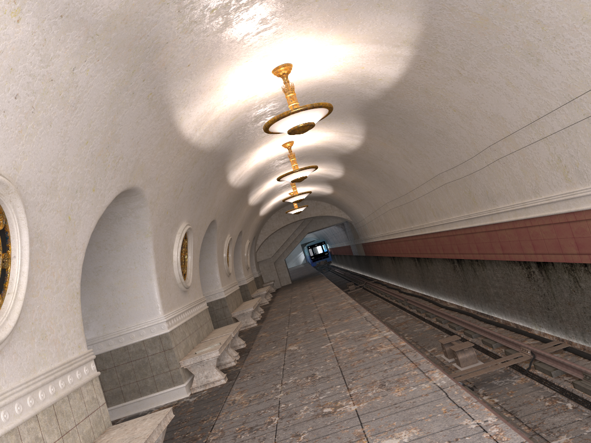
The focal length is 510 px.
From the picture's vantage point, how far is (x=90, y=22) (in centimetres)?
366

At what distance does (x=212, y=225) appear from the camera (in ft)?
41.5

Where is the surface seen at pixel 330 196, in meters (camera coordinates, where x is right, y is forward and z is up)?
(1.60, 23.39, 1.12)

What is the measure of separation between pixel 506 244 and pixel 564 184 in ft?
8.16

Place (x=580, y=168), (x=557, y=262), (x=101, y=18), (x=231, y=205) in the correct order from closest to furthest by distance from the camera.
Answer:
(x=101, y=18) → (x=580, y=168) → (x=557, y=262) → (x=231, y=205)

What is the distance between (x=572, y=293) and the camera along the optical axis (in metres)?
7.22

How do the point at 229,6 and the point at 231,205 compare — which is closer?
the point at 229,6

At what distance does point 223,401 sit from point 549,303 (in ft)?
17.1

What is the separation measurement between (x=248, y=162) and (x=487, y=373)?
6.62 m

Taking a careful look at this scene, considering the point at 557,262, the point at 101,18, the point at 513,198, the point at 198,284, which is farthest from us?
the point at 198,284

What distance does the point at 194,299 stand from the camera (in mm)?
9894

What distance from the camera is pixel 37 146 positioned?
382 centimetres

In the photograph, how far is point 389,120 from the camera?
31.6 ft

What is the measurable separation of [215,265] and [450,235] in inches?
236

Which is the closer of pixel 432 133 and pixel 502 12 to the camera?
pixel 502 12

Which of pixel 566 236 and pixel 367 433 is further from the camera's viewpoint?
pixel 566 236

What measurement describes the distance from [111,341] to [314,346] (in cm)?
309

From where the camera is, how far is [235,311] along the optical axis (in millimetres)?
13936

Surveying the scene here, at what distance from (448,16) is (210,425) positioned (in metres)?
5.14

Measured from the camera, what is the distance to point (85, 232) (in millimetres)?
4989

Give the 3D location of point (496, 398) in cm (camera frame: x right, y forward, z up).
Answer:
(269, 683, -237)

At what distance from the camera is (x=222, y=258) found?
14.4m

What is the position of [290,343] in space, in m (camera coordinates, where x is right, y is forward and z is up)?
(-0.09, 9.19, -2.19)
